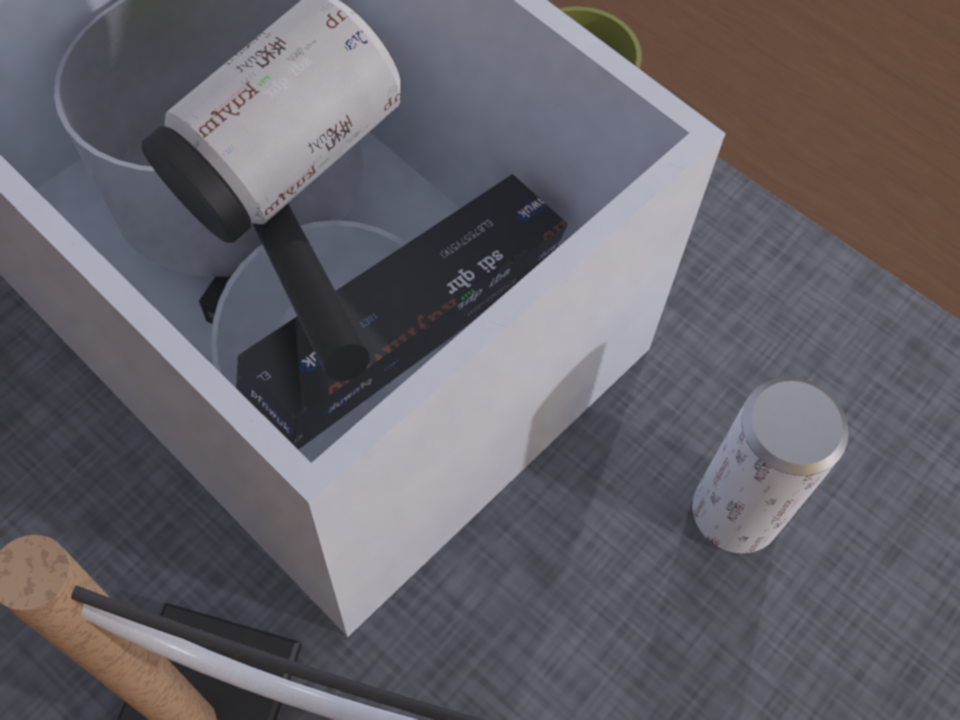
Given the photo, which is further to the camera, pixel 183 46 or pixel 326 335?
pixel 183 46

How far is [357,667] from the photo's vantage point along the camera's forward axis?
2.112 ft

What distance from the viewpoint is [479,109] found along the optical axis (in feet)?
2.212

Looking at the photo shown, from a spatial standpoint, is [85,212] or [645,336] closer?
[645,336]

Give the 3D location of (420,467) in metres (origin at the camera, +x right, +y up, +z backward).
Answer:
(-0.028, -0.050, -0.537)

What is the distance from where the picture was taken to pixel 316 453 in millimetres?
664

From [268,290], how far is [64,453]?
0.158m

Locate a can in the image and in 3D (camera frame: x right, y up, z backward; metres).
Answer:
(769, 464), at (0.141, -0.051, -0.566)

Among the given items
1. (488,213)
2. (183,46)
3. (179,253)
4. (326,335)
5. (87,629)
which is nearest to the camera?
(87,629)

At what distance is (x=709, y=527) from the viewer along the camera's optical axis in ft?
2.187

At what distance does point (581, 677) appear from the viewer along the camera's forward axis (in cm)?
64.5

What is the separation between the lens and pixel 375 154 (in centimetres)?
79.9

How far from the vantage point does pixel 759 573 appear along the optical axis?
675mm

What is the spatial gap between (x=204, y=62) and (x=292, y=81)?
247 mm

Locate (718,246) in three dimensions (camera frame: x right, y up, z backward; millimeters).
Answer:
(160, 76, -777)

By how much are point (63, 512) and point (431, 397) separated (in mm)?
307

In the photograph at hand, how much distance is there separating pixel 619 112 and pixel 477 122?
133 millimetres

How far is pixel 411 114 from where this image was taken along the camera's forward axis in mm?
742
